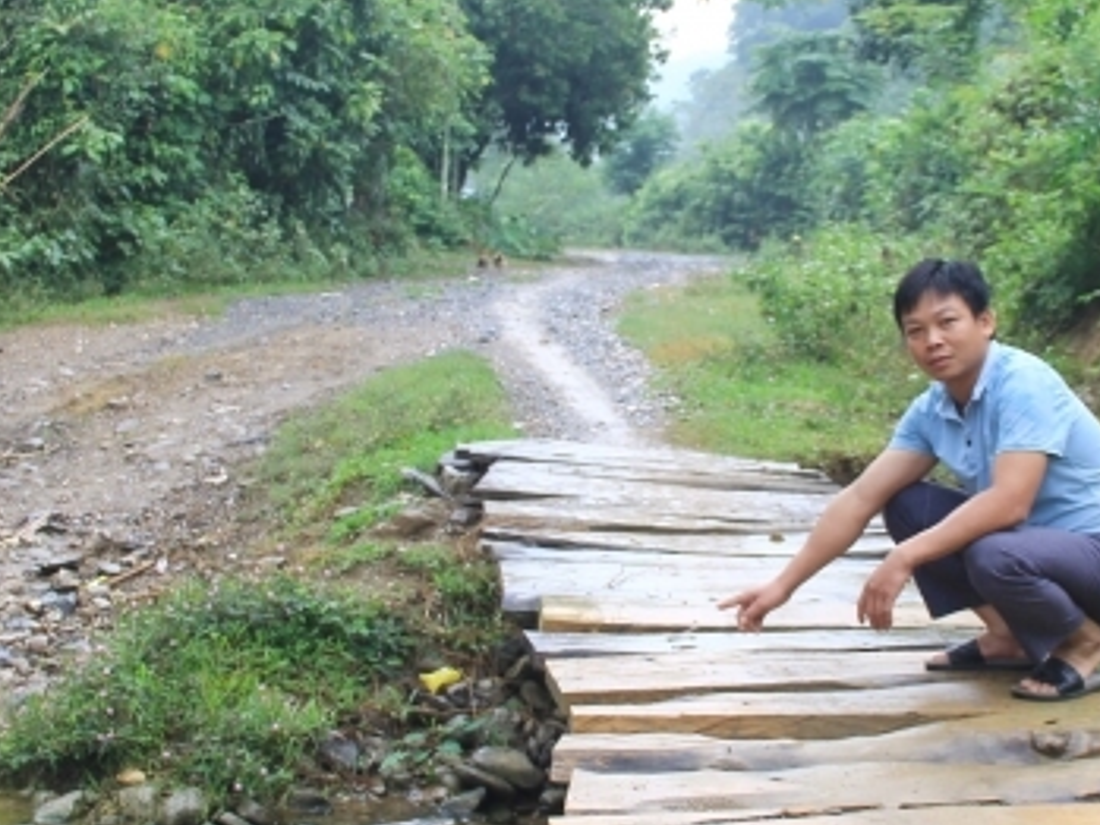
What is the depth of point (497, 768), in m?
6.05
